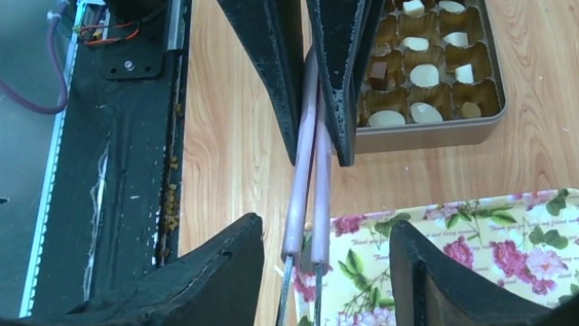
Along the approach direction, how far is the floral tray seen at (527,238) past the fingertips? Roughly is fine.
Around 144 millimeters
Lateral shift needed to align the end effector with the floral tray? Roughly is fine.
185 millimeters right
